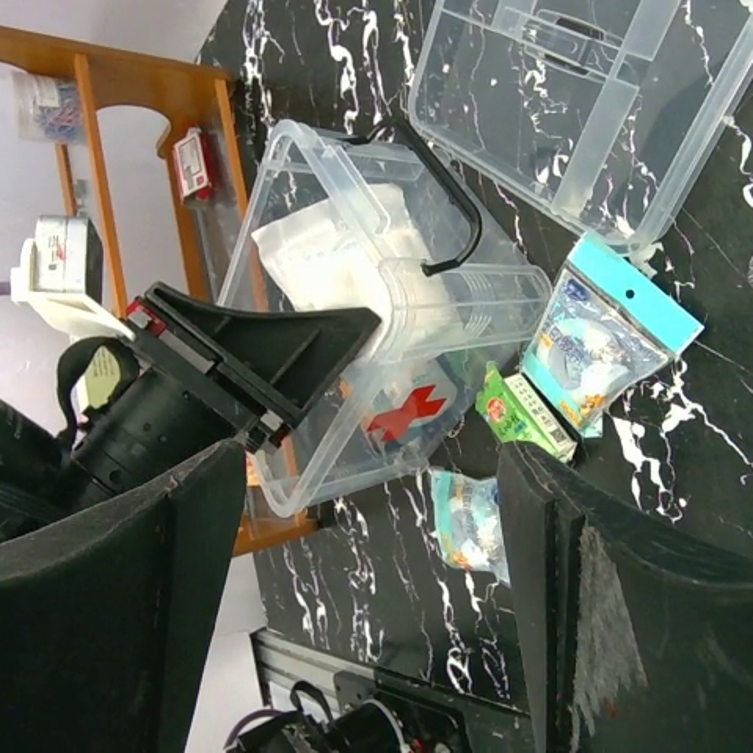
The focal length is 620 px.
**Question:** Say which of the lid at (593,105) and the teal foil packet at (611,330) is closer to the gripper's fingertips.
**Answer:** It's the teal foil packet.

